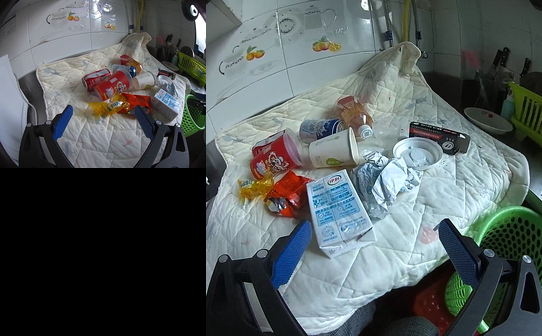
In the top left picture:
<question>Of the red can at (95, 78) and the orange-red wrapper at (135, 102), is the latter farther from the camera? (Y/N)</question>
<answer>N</answer>
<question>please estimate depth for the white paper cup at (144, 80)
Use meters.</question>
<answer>0.270</answer>
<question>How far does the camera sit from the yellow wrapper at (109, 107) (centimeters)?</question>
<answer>18.3</answer>
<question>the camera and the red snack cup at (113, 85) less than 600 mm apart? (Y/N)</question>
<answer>Y</answer>
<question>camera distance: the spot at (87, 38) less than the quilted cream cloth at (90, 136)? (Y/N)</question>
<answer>N</answer>
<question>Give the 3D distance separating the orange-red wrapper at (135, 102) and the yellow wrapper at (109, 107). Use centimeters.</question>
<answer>9.6</answer>
